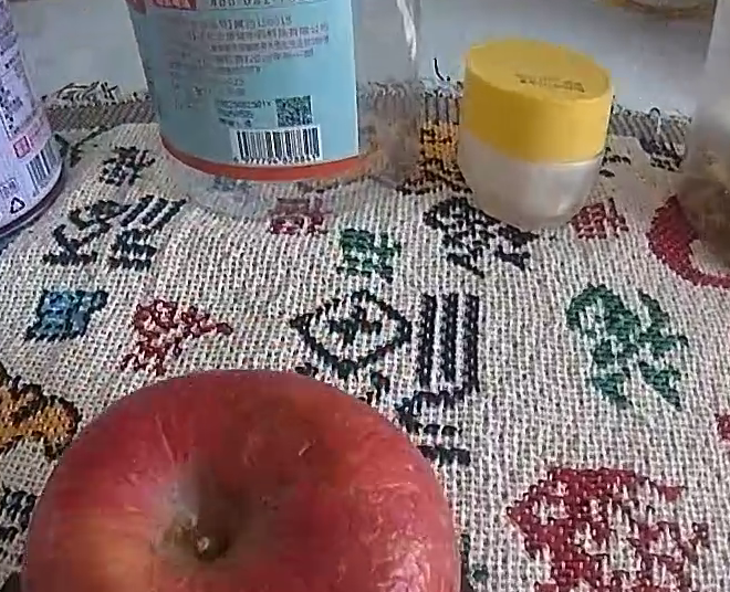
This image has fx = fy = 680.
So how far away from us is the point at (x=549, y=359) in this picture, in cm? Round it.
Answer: 17 cm.
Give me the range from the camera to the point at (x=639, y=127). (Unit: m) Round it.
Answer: 0.26 m.
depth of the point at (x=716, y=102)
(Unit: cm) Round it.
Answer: 19 cm.
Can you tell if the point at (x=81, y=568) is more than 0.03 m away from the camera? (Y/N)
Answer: Y.
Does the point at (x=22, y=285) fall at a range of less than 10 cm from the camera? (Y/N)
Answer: N.
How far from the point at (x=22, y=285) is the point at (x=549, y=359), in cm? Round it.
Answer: 15 cm.
